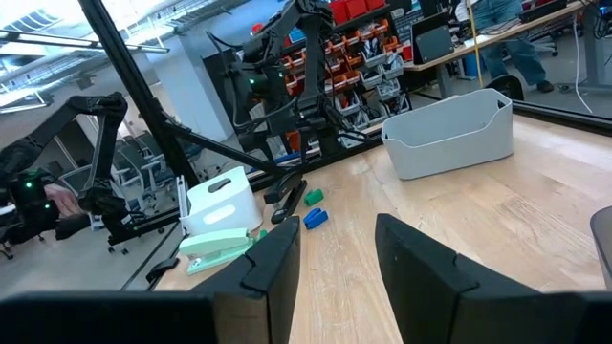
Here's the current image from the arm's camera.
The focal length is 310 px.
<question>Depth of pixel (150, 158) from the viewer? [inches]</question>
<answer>143 inches</answer>
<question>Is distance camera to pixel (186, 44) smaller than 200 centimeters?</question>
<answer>no</answer>
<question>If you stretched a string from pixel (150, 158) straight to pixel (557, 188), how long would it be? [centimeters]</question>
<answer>392 centimeters</answer>
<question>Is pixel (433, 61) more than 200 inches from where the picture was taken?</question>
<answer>no</answer>
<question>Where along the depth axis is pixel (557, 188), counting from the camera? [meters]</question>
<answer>0.36 meters</answer>
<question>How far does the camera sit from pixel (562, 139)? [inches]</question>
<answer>18 inches</answer>
